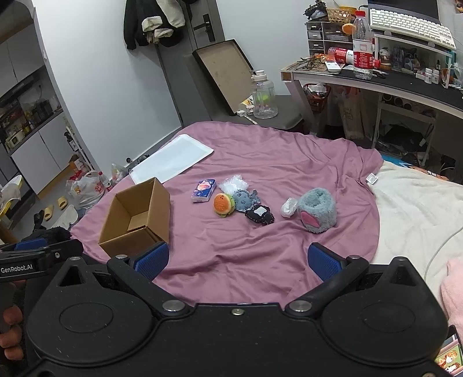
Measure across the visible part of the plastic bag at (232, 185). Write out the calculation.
Real size ≈ 6.2 cm
Endpoints: (222, 190), (243, 180)
Apparent size = sqrt((243 - 222)^2 + (190 - 180)^2) = 23 px
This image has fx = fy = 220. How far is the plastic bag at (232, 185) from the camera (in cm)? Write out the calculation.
Distance = focal length * real size / apparent size = 220 * 6.2 / 23 = 59.3 cm
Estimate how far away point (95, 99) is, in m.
1.247
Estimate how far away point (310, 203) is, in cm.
42.7
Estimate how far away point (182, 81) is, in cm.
159.8
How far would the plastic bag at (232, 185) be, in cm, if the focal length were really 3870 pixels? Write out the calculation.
Distance = focal length * real size / apparent size = 3870 * 6.2 / 23 = 1043.2 cm
